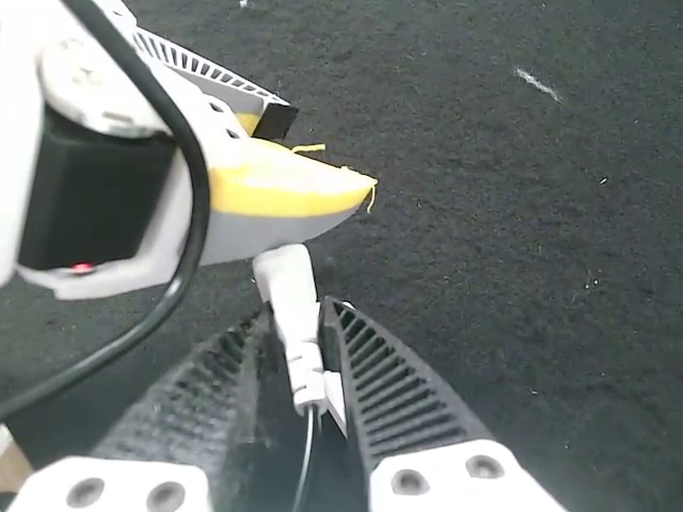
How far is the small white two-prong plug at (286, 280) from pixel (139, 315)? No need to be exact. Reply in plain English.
Straight-line distance, the small white two-prong plug at (286, 280) to pixel (139, 315): 116 millimetres.
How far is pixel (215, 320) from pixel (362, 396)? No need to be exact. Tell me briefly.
Straight-line distance, pixel (215, 320) to pixel (362, 396): 133 millimetres.
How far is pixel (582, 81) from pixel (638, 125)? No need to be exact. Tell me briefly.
Straight-line distance, pixel (582, 81) to pixel (638, 125): 44 millimetres.
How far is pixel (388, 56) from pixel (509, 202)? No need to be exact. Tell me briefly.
Straight-line distance, pixel (388, 56) to pixel (509, 202): 124 millimetres.
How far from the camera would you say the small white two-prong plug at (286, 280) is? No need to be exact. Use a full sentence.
The picture puts the small white two-prong plug at (286, 280) at a depth of 126 millimetres.
